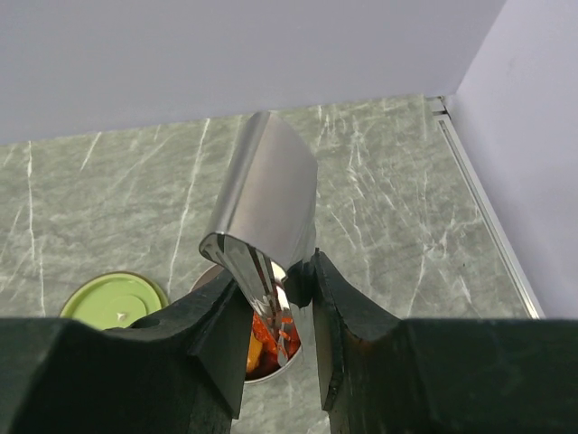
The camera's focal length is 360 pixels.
Input: Pick the farther one: the surface at 313,347 or the surface at 360,151.
(a) the surface at 313,347
(b) the surface at 360,151
Output: (b) the surface at 360,151
Input: From where this photo was taken, how far away is the surface at 49,244?
(a) 8.8 inches
(b) 16.2 inches
(c) 4.8 inches
Output: (b) 16.2 inches
Input: How far is the surface at 172,22 from me, looking through this camera?
(a) 14.9 inches
(b) 7.3 inches
Output: (a) 14.9 inches
